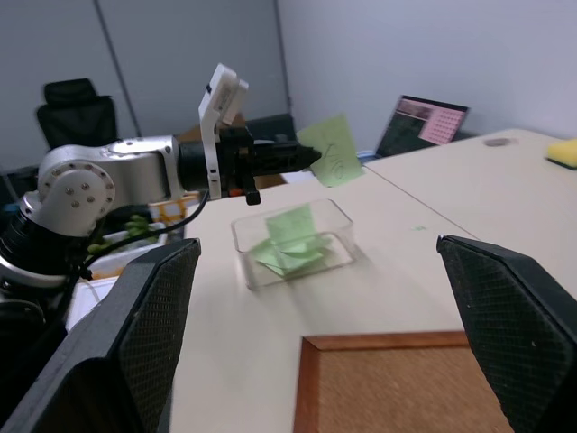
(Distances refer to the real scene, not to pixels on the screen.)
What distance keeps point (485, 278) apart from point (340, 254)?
1.321 feet

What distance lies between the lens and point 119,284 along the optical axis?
0.071 meters

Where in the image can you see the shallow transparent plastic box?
[293, 240]

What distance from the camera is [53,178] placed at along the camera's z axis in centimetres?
27.9

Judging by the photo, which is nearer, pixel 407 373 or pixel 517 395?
pixel 517 395

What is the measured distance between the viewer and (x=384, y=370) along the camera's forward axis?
294mm

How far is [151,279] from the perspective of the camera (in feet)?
0.236

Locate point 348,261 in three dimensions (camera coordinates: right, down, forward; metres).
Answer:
(0.083, 0.058, 0.465)

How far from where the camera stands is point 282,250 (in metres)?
0.476

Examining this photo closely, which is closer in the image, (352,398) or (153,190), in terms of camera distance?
(352,398)

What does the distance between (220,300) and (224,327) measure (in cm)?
4.7

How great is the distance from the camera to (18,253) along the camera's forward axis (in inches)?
11.43

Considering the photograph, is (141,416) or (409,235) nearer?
(141,416)

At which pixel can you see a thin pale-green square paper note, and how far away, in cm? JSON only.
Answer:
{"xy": [333, 162], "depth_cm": 36.7}

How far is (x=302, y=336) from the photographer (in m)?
0.344

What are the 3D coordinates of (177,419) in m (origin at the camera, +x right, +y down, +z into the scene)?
(-0.090, 0.168, 0.294)

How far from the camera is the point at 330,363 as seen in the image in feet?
1.018

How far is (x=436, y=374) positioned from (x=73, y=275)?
0.326 metres

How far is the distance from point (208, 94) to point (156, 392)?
0.846 ft
